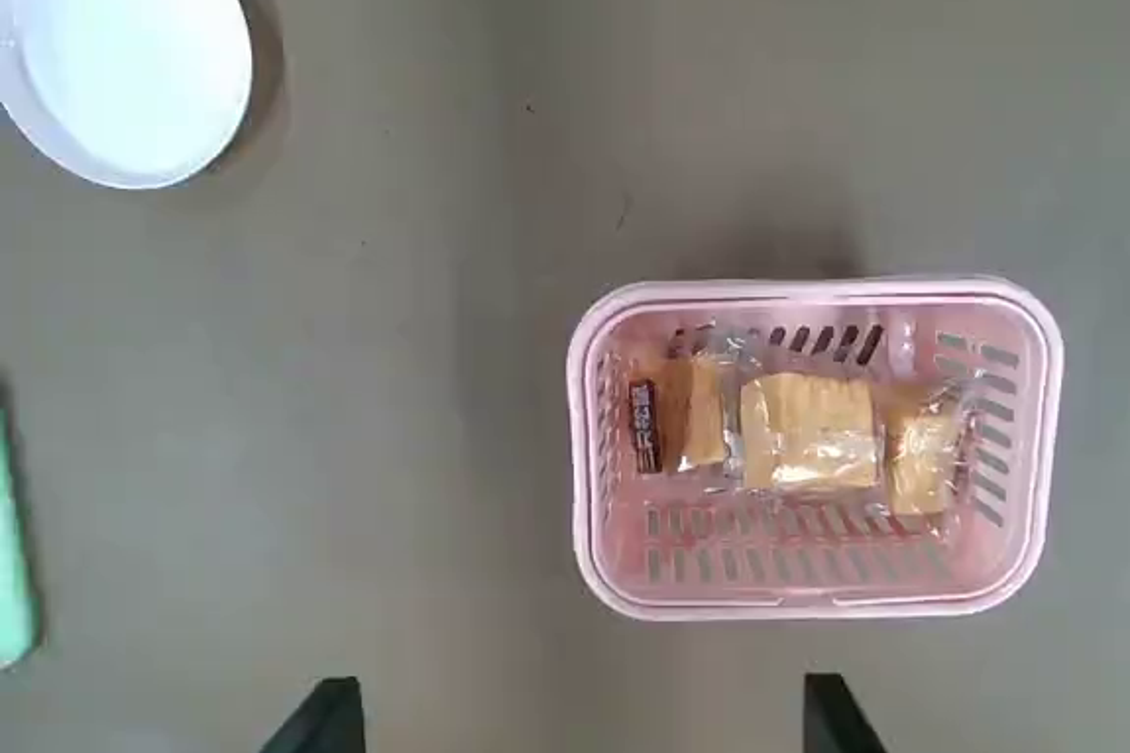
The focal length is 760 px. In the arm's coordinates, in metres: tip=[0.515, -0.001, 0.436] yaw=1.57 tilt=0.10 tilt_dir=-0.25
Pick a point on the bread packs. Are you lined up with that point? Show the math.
Bread packs: pixel (808, 435)
Going straight down, the gripper lands at: (634, 377)
Error right in the image: about 0.107 m
Error up in the image: about -0.027 m
Image right, in the arm's axes = (cos(yaw), sin(yaw)) = (cos(1.57), sin(1.57)) = (0.001, 1.000)
Image up, in the arm's axes = (-sin(yaw), cos(yaw)) = (-1.000, 0.001)
Move = error right * image right + error up * image up = 0.107 * (0.001, 1.000) + (-0.027) * (-1.000, 0.001) = (0.027, 0.107) m
Goal = tip + move = (0.515, -0.001) + (0.027, 0.107) = (0.542, 0.106) m
Length of the move = sqrt(0.027^2 + 0.107^2) = 0.110 m
Lined up (within 0.02 m)? 0.110 >= 0.02, so no
